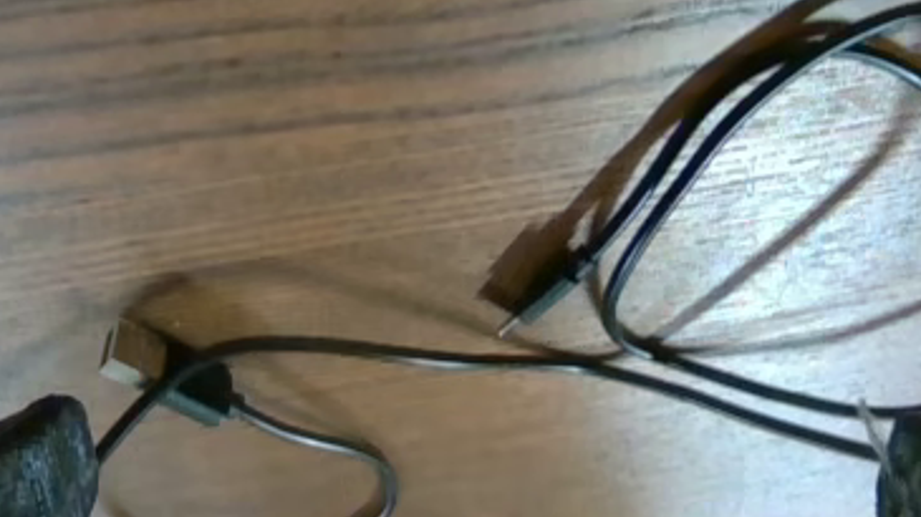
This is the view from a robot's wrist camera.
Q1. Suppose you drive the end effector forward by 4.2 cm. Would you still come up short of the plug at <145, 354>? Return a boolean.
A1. true

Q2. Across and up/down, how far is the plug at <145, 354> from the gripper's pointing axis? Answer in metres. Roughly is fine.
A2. left: 0.07 m, then down: 0.04 m

